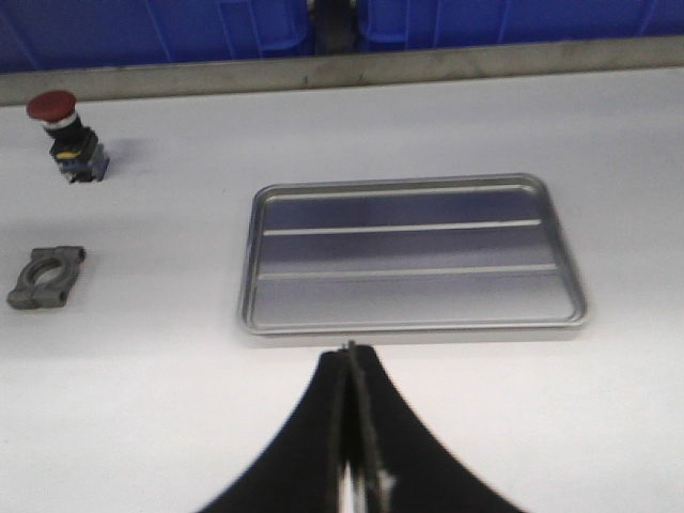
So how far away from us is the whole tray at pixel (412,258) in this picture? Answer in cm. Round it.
38
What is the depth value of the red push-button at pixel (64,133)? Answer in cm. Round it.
43
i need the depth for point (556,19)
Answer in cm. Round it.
48
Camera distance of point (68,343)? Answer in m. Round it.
0.35
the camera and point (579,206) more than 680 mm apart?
no
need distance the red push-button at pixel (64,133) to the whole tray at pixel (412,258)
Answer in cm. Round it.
30
